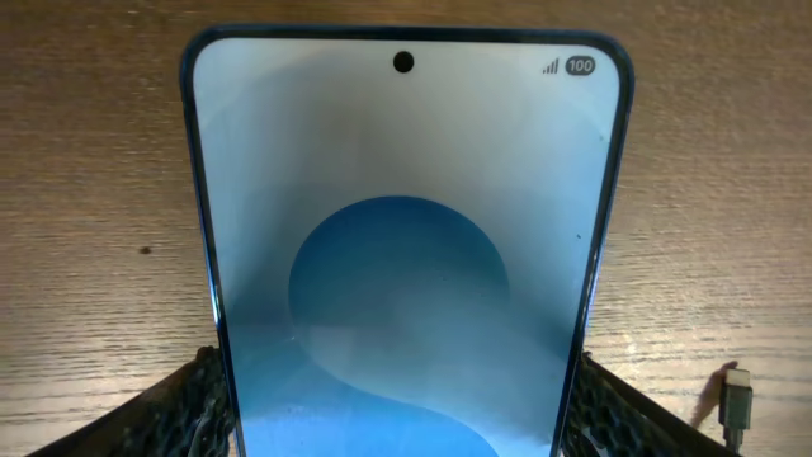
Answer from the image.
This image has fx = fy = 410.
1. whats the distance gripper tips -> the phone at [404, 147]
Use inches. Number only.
2.1
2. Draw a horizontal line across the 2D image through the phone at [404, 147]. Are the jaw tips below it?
yes
